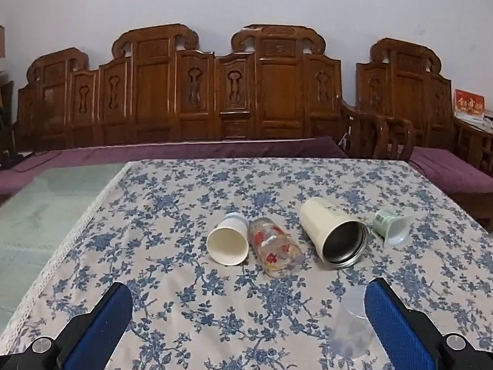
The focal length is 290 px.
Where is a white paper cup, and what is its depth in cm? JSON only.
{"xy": [227, 239], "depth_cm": 46.4}
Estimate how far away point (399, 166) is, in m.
0.902
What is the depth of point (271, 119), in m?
1.512
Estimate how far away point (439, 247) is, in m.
0.498
